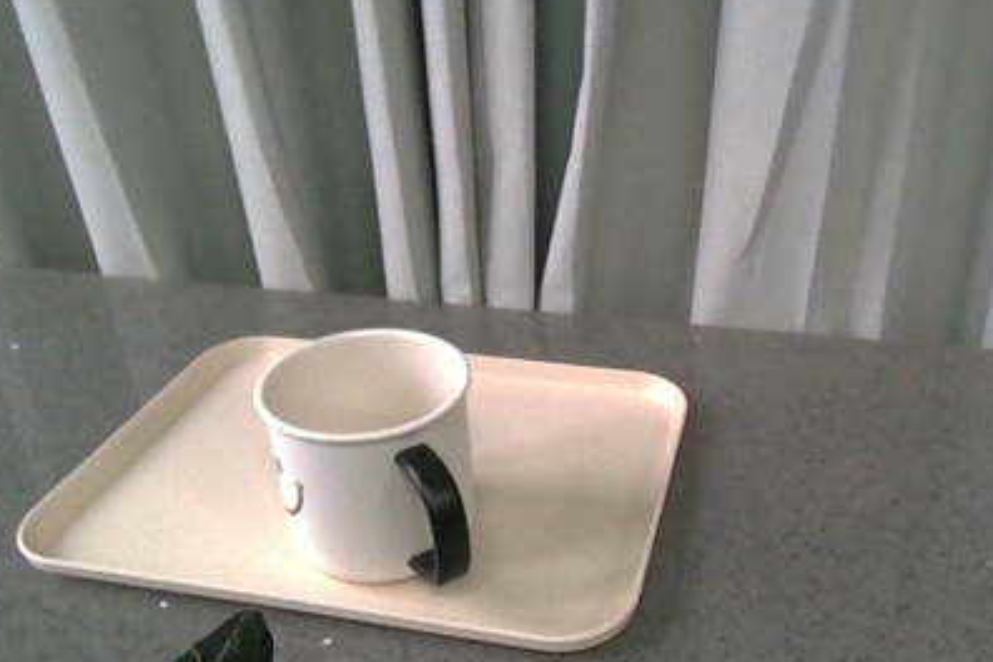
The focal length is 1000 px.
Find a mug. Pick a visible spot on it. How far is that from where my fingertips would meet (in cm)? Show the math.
Where the fingertips would meet: at (683, 645), depth ≈ 10.0 cm
Mug: at (379, 482), depth ≈ 41.4 cm
Forward = object depth − fingertip depth = 41.4 − 10.0 = 31.4 cm
Right of the fingertips ≈ -10.1 cm
Down from the fingertips ≈ 0.3 cm
Straight-line distance = √(forward² + right² + down²) = √(31.4² + (-10.1)² + 0.3²) = 33.0 cm
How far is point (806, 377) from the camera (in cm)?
62.5
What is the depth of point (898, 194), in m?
0.597
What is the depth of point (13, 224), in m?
0.793
